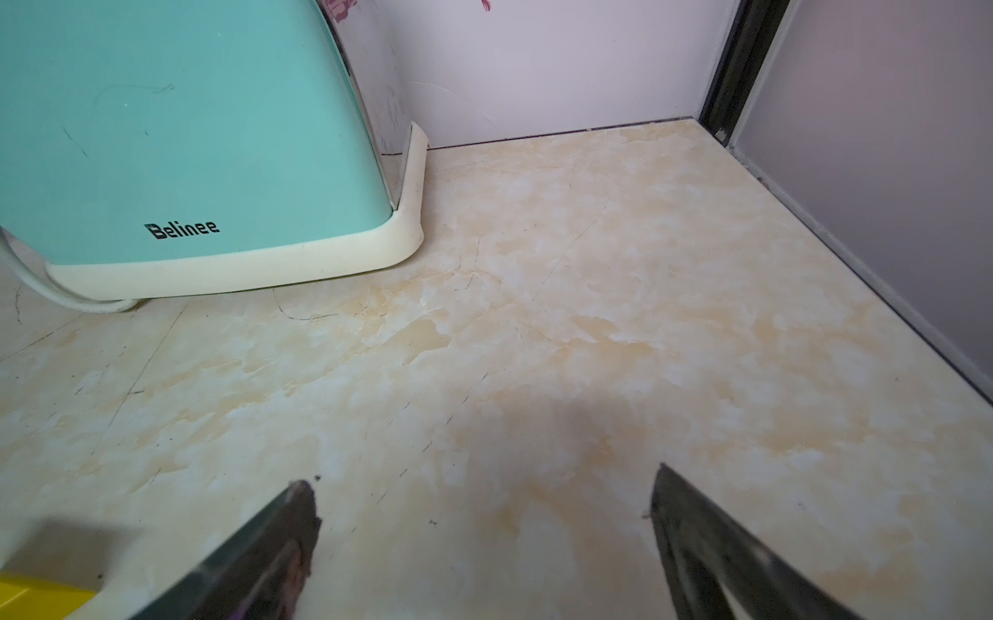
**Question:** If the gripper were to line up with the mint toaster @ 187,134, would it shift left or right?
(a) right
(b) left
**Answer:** b

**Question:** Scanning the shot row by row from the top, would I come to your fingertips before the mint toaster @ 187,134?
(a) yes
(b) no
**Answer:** b

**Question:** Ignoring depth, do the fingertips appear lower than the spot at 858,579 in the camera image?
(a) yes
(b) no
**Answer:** b

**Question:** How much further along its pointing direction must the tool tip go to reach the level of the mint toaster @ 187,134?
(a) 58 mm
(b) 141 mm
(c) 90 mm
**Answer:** b

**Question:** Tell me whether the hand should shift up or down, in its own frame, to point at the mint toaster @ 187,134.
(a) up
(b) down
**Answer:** a

